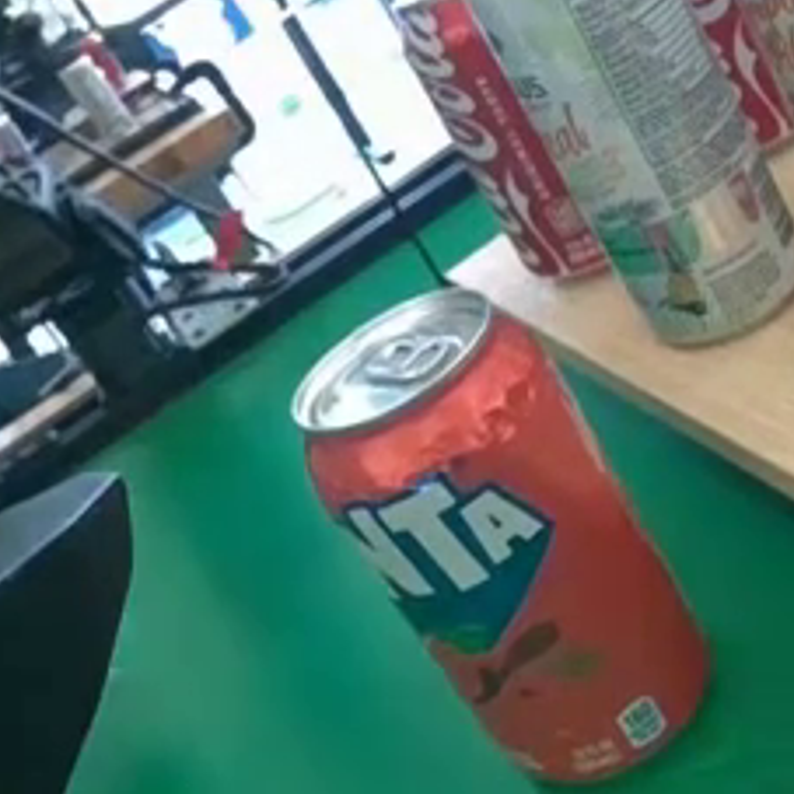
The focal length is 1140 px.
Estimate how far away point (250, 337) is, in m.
0.725
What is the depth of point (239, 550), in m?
0.503
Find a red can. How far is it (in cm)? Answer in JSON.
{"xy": [508, 540], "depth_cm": 25.3}
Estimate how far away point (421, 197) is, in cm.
74.5
